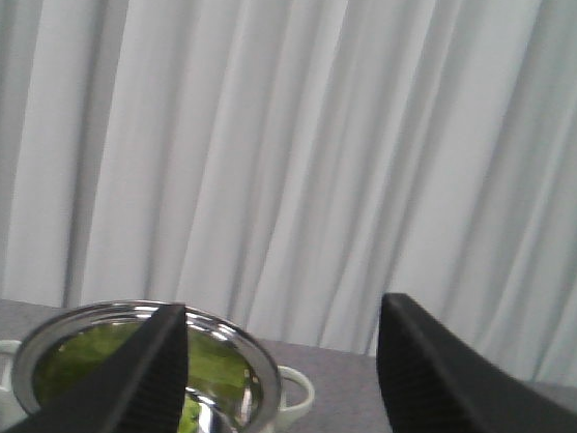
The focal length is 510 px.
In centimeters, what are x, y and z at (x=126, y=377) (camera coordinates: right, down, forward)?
(-2.6, 2.6, 8.3)

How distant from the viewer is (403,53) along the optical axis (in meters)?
0.742

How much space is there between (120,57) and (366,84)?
0.348 metres

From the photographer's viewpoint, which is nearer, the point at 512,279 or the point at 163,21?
the point at 163,21

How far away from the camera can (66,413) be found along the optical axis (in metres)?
0.073

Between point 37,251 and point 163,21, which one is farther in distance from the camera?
point 37,251

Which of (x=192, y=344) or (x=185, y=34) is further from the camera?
(x=185, y=34)

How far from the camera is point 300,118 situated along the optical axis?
75.0 cm

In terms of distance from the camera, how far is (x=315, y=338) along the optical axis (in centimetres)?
87.0

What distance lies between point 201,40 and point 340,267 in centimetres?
40.9

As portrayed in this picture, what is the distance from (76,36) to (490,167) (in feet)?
2.086

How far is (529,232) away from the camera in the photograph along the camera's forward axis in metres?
0.840

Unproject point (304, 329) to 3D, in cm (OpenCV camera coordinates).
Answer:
(2.6, 19.1, 87.0)

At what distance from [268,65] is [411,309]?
65.4cm

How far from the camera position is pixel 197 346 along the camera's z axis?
1.868 ft

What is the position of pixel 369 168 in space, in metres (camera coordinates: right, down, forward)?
(0.125, -0.074, 0.793)

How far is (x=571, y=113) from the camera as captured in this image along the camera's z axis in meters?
0.796

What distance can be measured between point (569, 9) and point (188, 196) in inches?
24.68

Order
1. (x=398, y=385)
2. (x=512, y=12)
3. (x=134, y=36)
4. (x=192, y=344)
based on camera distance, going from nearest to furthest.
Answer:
1. (x=398, y=385)
2. (x=192, y=344)
3. (x=134, y=36)
4. (x=512, y=12)

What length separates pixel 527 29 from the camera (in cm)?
74.7

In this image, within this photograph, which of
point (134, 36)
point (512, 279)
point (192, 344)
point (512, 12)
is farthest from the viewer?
point (512, 279)

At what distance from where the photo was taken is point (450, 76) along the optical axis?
763mm

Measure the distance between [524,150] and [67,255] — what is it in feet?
2.371
